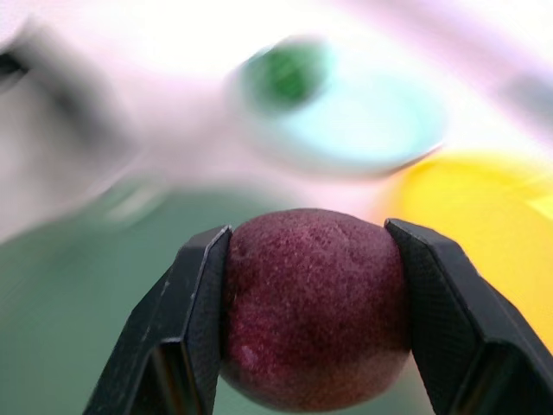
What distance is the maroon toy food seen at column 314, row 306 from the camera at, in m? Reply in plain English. The distance between the lens and the maroon toy food seen at column 314, row 306 is 0.073 m.
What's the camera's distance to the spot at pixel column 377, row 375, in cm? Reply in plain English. From where the picture was taken, the spot at pixel column 377, row 375 is about 7.6 cm away.
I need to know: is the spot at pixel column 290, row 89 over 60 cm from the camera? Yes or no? No.
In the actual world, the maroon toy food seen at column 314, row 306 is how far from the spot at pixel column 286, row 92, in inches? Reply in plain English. Going straight from the maroon toy food seen at column 314, row 306 to the spot at pixel column 286, row 92 covers 10.4 in.
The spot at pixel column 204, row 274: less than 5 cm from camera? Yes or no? No.
